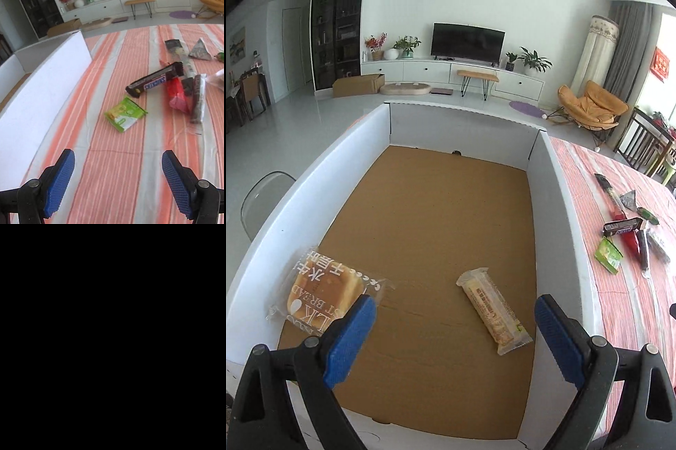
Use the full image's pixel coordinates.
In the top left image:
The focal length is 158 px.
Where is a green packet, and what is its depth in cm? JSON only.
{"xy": [125, 114], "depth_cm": 25.8}
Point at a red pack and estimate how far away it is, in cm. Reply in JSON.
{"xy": [179, 98], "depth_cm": 23.9}
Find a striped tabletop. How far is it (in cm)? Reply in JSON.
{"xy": [119, 184], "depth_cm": 19.1}
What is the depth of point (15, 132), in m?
0.22
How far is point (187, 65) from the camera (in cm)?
29.9
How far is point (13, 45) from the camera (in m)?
3.33
